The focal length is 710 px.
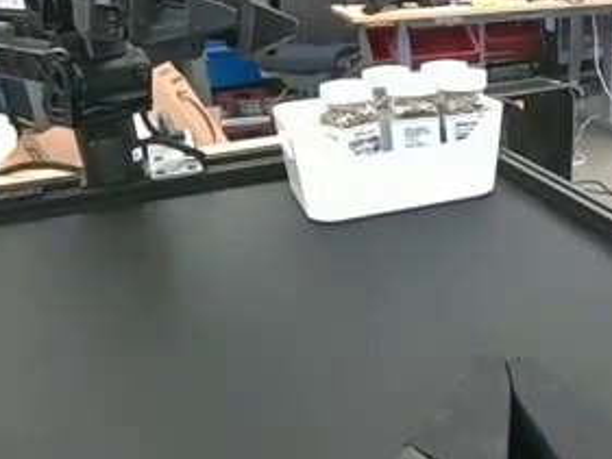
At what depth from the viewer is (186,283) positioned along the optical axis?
0.545 metres

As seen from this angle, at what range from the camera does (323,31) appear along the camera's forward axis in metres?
3.633

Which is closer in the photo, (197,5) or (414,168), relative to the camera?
(197,5)

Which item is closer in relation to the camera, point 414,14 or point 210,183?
point 210,183

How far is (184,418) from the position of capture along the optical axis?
0.385 m

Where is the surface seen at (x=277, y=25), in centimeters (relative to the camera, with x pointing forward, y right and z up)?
(57.7, -1.9, 15.9)

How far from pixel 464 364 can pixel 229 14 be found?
0.295 m

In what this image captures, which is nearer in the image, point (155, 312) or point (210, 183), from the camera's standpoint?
point (155, 312)

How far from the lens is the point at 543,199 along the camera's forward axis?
61.6 cm

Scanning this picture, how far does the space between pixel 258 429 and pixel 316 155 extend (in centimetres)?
30.4

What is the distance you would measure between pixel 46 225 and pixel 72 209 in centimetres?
3.8

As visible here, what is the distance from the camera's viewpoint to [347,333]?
44.4 cm

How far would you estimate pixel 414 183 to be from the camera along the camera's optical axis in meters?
0.637

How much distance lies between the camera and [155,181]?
0.741m

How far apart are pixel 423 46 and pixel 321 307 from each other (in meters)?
3.794

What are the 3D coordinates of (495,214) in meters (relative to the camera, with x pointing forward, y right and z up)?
(0.599, 0.164, 0.013)

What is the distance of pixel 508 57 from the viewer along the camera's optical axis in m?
4.536

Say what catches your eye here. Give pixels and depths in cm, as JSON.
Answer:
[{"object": "white tray", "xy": [388, 172], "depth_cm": 63.1}]
